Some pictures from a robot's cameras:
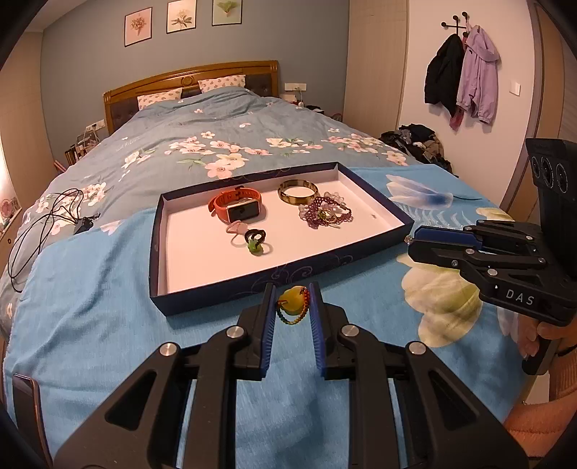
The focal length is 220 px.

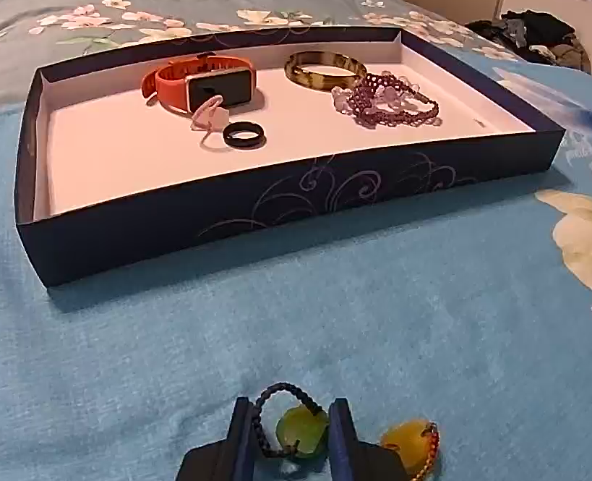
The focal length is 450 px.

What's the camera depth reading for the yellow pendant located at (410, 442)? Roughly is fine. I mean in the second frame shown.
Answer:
Roughly 113 millimetres.
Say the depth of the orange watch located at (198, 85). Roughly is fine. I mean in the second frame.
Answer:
Roughly 249 millimetres.
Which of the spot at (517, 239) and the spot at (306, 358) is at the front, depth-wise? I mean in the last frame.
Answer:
The spot at (306, 358).
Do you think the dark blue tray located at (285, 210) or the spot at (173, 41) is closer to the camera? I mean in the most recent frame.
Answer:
The dark blue tray located at (285, 210).
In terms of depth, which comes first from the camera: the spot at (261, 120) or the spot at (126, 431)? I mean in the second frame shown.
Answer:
The spot at (126, 431).
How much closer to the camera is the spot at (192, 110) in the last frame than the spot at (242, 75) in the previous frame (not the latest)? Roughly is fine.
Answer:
1405 millimetres.
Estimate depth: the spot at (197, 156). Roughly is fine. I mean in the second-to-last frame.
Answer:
Roughly 566 millimetres.
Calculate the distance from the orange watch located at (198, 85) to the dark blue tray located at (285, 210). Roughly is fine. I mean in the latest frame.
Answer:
Roughly 115 millimetres.
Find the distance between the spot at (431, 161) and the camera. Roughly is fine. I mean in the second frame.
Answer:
Roughly 206 millimetres.
